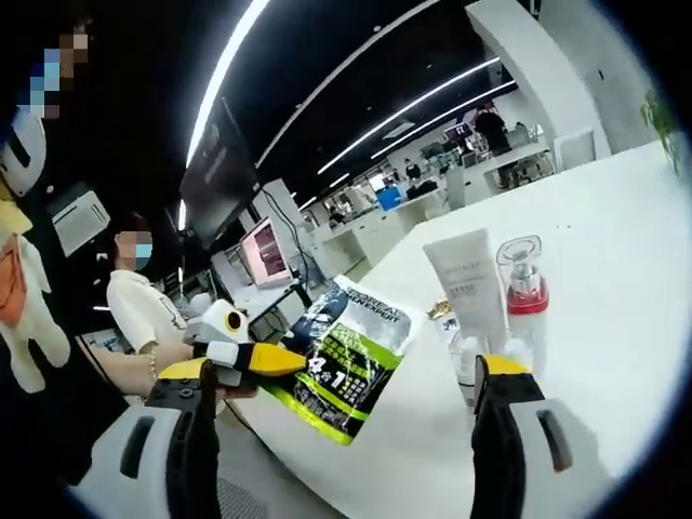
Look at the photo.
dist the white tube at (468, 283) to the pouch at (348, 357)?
0.4 feet
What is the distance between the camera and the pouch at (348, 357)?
0.6 feet
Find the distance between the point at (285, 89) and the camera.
7.2 feet
